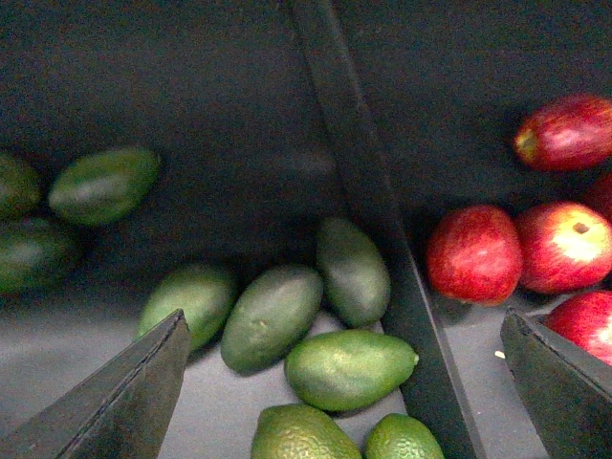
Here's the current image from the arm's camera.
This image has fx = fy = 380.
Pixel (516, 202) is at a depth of 37.4 centimetres.
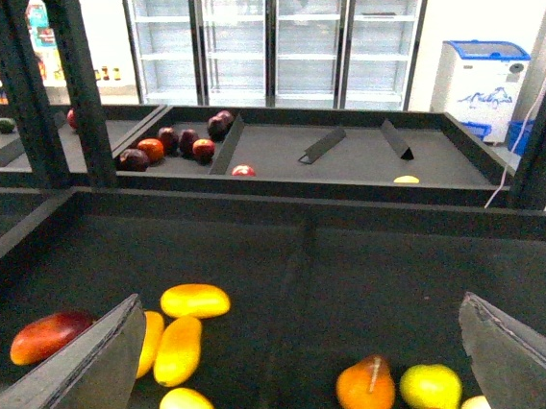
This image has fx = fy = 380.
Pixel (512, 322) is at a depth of 8.5 centimetres.
